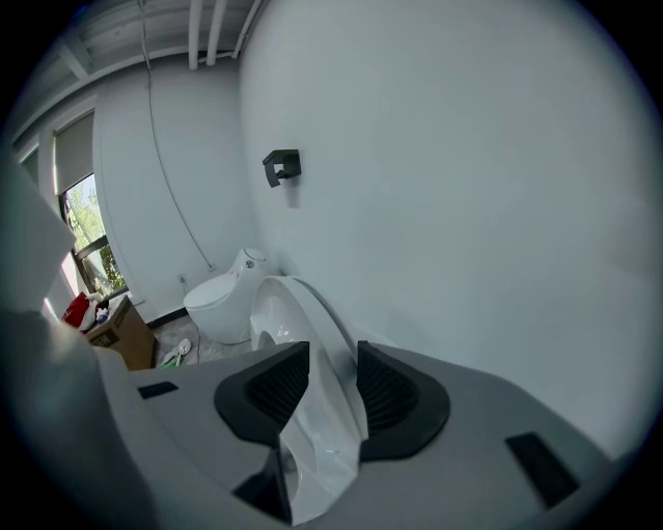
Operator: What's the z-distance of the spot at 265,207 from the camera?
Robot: In camera coordinates, the spot at 265,207 has a depth of 1076 millimeters.
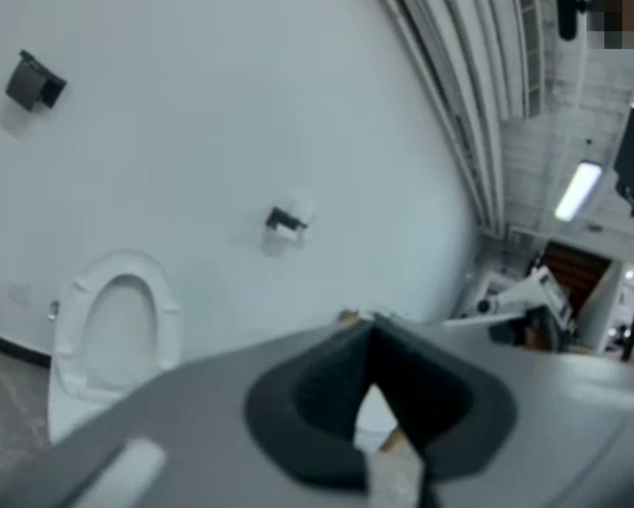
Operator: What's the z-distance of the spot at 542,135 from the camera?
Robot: In camera coordinates, the spot at 542,135 has a depth of 1251 millimeters.
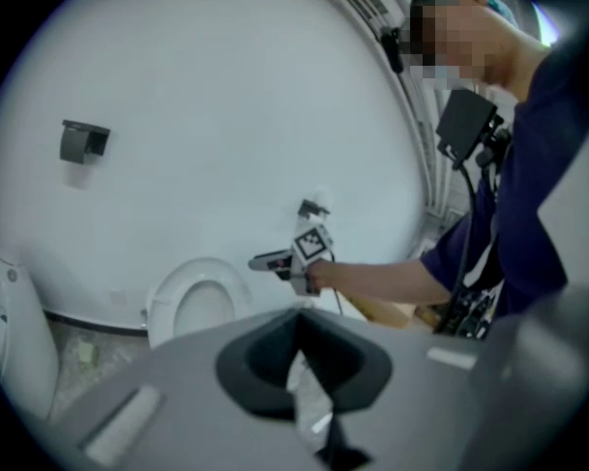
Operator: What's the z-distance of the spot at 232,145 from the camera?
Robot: In camera coordinates, the spot at 232,145 has a depth of 519 millimeters.
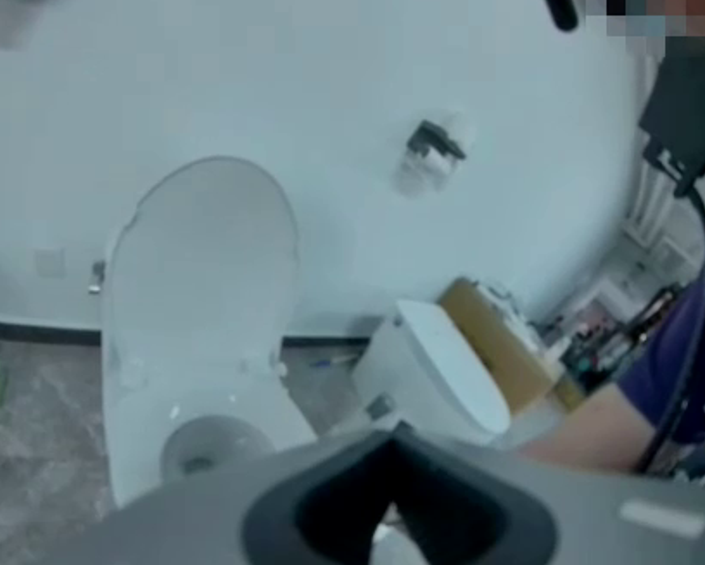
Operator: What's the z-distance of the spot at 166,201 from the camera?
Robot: In camera coordinates, the spot at 166,201 has a depth of 351 millimeters.
